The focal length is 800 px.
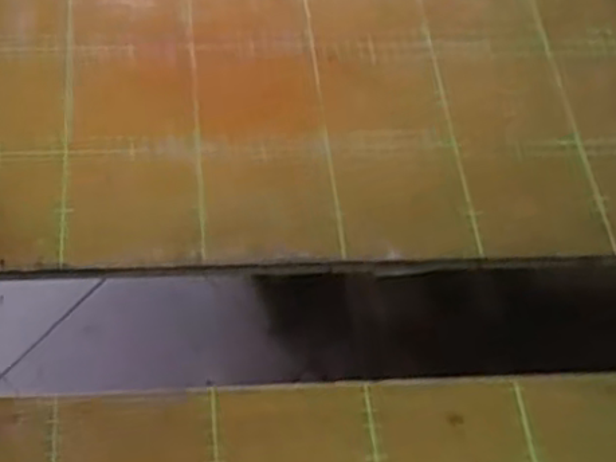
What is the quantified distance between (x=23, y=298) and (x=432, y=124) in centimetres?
106.6

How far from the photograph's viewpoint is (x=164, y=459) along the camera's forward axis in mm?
478

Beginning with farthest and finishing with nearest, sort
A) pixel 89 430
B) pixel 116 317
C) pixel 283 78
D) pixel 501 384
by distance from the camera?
pixel 116 317 > pixel 283 78 > pixel 501 384 > pixel 89 430

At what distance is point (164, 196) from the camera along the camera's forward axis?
58.4 cm

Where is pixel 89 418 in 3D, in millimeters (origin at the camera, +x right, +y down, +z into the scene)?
(-135, 116, 482)

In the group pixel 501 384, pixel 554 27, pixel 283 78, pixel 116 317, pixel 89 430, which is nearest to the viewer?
pixel 89 430

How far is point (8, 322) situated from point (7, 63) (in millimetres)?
995

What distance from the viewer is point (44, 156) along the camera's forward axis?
561mm

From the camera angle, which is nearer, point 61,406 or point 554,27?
point 61,406

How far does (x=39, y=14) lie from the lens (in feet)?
1.986

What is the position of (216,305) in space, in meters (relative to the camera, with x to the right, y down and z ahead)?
(-0.166, 0.134, 1.434)

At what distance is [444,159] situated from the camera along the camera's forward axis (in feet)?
2.086

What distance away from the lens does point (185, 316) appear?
1.476 meters

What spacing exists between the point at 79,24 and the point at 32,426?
1.065ft

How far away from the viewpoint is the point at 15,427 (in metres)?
0.472

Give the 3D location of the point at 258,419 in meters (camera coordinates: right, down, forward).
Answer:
(-0.031, 0.116, 0.495)

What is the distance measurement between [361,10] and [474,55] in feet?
0.328

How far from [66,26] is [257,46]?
6.05 inches

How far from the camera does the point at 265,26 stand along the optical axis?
652mm

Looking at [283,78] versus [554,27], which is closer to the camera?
[283,78]

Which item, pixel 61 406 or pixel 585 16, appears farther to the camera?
pixel 585 16

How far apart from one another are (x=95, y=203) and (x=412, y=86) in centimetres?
26.2

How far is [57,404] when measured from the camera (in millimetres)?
486
